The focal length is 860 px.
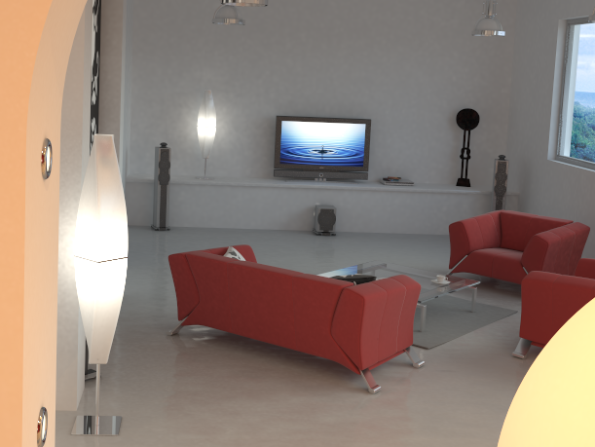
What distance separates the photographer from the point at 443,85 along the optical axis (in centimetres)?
1261

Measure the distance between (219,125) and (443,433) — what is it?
7.59 m

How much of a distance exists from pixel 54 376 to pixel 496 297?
280 inches

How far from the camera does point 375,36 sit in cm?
1236

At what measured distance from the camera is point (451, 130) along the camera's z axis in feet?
41.8

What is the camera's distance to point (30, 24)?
182cm

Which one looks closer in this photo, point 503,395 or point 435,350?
point 503,395

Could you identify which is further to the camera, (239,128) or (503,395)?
(239,128)

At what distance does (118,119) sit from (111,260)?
3195 millimetres

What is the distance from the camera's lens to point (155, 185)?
11.5 m

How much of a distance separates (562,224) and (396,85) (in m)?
3.98

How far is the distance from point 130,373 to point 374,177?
7.14m

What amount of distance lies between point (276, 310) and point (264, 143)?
6.29m

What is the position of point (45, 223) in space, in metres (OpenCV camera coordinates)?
(-0.64, 0.00, 2.17)

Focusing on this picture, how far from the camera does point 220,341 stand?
7053 mm

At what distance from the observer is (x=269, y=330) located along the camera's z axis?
21.4ft

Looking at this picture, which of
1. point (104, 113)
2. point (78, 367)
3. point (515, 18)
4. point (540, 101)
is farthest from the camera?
point (515, 18)

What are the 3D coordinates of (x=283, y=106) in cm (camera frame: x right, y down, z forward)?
(-20, -168, 1238)

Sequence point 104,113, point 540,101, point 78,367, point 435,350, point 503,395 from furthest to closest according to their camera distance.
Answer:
point 540,101 → point 104,113 → point 435,350 → point 503,395 → point 78,367

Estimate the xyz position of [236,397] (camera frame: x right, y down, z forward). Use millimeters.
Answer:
(-416, 1169, 5883)

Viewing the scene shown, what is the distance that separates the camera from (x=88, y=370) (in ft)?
20.0

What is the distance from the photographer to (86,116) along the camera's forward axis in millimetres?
5339

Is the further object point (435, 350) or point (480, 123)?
point (480, 123)
